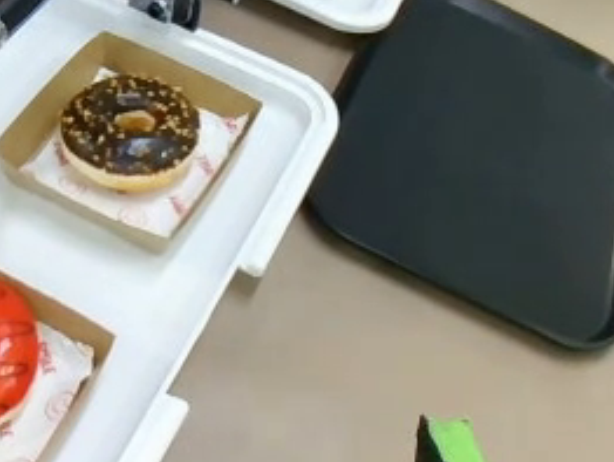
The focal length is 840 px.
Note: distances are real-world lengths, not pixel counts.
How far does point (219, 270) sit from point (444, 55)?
32.8cm

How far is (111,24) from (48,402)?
0.31 meters

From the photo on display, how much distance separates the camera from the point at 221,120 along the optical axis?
1.968 ft

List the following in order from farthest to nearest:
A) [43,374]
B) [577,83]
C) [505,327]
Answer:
[577,83] > [505,327] > [43,374]

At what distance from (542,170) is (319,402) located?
0.30 metres

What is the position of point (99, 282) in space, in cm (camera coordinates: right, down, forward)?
(-12.5, 3.1, 49.9)

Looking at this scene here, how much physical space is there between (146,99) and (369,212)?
175 millimetres

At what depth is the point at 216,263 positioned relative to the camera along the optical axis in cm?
53.0

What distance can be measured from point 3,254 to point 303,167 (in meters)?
0.21

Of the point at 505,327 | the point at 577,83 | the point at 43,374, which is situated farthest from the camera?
the point at 577,83

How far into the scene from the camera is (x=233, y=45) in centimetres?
62.6

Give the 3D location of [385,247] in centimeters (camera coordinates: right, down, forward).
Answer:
(5.5, 1.1, 58.4)

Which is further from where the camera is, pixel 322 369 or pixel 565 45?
pixel 565 45

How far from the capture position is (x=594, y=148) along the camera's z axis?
716 millimetres

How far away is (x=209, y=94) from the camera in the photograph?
596 millimetres

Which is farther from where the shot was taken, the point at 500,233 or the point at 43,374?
the point at 500,233

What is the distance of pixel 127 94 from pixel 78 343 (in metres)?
0.19

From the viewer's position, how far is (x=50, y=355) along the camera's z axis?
17.95 inches

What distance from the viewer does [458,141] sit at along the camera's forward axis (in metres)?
0.67

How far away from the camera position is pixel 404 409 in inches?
20.15

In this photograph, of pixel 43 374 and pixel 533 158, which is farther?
pixel 533 158

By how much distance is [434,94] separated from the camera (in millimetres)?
699

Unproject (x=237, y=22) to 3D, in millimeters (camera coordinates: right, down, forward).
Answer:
(-55, -175, 692)
